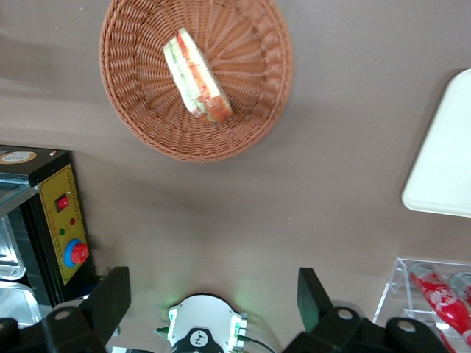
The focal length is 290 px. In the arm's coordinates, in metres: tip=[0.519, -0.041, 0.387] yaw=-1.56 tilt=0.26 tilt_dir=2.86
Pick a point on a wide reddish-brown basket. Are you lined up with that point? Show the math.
Wide reddish-brown basket: at (241, 36)
Going straight down, the gripper lands at: (244, 126)
Offset right in the picture ≈ -0.006 m
Offset up in the picture ≈ 0.141 m
Picture right, in the arm's axes = (cos(yaw), sin(yaw)) = (cos(-1.56), sin(-1.56)) = (0.011, -1.000)
Picture up, in the arm's axes = (-sin(yaw), cos(yaw)) = (1.000, 0.011)
Move = offset right * picture right + offset up * picture up = -0.006 * (0.011, -1.000) + 0.141 * (1.000, 0.011) = (0.141, 0.008) m
Goal = tip + move = (0.519, -0.041) + (0.141, 0.008) = (0.660, -0.033) m
Distance to move = sqrt(0.141^2 + 0.008^2) = 0.141 m
Lined up (within 0.02 m)? 0.141 >= 0.02, so no
